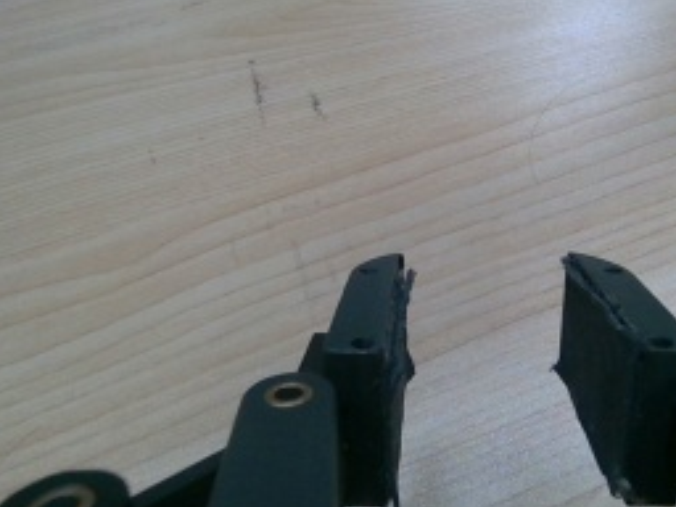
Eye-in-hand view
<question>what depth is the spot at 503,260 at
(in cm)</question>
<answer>17.1 centimeters or so.</answer>
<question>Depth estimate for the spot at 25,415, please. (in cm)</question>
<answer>Somewhere near 17.3 centimeters.</answer>
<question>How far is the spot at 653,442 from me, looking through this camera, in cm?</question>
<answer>7.1 centimeters, roughly.</answer>
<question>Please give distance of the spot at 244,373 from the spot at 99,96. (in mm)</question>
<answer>It comes to 150 millimeters.</answer>
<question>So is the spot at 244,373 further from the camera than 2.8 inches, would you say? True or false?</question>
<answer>True.</answer>
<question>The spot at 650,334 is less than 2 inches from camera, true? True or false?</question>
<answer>False.</answer>
